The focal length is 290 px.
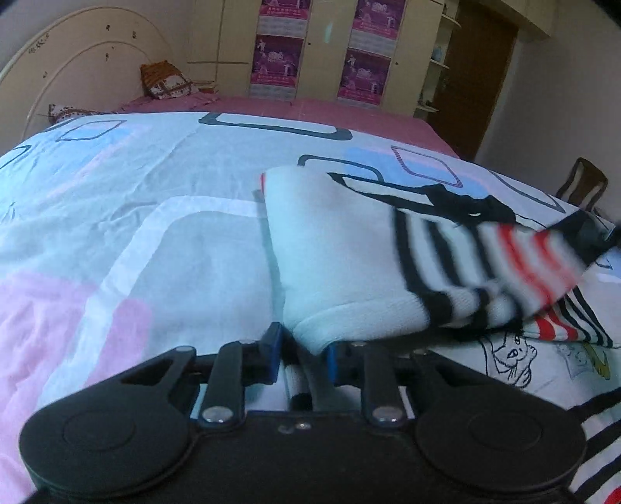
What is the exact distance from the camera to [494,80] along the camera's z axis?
2174 mm

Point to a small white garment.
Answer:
(341, 248)

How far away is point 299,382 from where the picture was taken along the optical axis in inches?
5.18

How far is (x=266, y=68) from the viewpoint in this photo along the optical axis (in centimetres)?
189.7

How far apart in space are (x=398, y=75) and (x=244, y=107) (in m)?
1.465

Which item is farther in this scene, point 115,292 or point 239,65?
point 239,65

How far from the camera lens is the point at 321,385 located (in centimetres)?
13.1

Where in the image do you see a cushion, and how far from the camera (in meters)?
(163, 80), 1.245 meters

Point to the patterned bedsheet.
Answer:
[116, 194]

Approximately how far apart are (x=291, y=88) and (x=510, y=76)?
250.0cm

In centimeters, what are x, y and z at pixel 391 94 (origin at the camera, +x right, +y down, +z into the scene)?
(74.5, -144.9, 209.9)

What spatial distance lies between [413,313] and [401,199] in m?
0.190

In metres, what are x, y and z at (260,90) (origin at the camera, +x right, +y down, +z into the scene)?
(-0.353, -1.393, 2.017)

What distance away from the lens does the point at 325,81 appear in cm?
200.8

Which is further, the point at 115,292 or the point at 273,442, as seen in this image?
the point at 115,292

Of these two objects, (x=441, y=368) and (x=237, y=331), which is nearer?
(x=441, y=368)

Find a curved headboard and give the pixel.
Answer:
(77,70)

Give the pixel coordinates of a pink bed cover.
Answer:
[310,109]

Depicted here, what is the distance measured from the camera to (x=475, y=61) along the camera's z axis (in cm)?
205.7

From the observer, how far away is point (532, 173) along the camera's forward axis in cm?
204.0

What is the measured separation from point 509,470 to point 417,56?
2.717 metres

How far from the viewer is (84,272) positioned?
0.151m

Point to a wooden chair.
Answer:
(581, 182)
